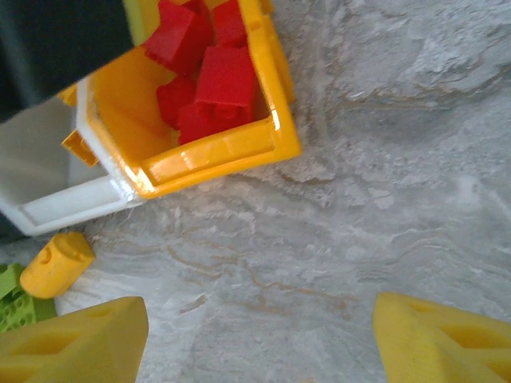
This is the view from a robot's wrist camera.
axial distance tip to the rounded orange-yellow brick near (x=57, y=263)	13.0 centimeters
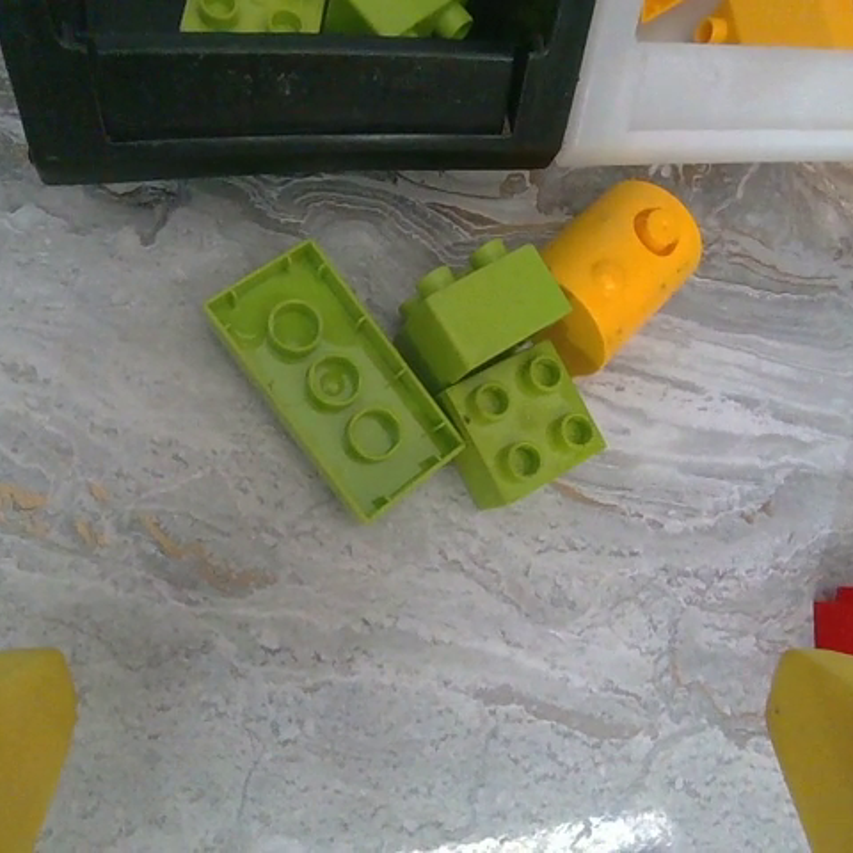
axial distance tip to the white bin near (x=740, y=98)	13.3 centimeters
